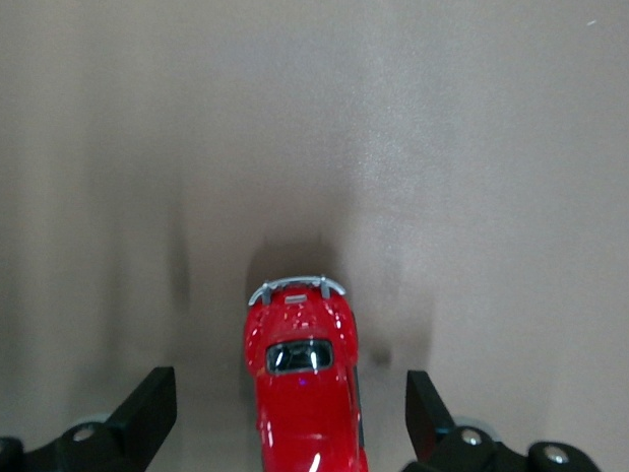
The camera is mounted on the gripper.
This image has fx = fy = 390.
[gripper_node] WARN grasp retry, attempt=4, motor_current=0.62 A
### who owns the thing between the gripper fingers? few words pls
can't tell from a photo

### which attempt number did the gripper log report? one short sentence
The log reports attempt 4.

### depth from camera for the car at 302,392
Round it.
Approx. 14cm.

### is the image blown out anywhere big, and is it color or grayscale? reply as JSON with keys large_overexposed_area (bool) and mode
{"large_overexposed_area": false, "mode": "color"}

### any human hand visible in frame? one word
No

### Give the 3D distance separating the point at 360,441 and the car at 302,392. Round it.
Approx. 4cm.

